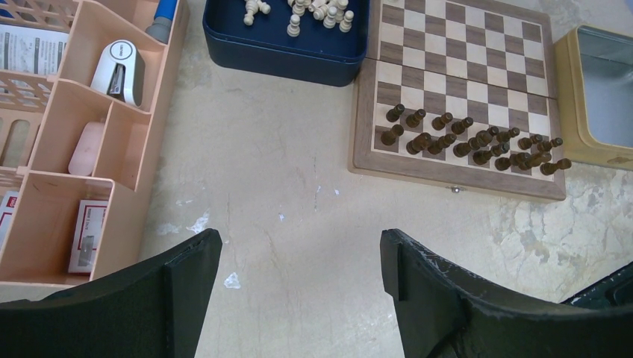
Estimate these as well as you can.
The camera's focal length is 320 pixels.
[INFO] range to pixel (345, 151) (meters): 0.39
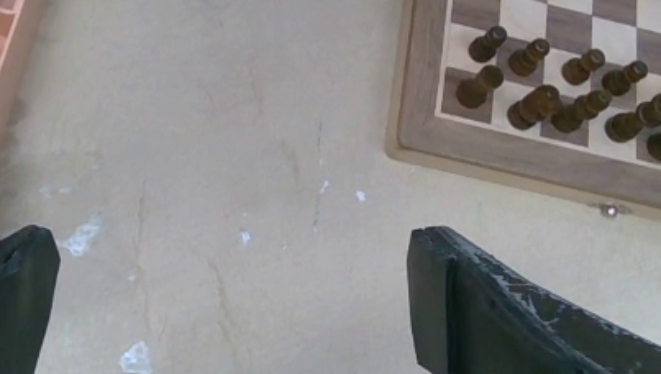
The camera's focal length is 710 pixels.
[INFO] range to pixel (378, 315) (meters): 0.40
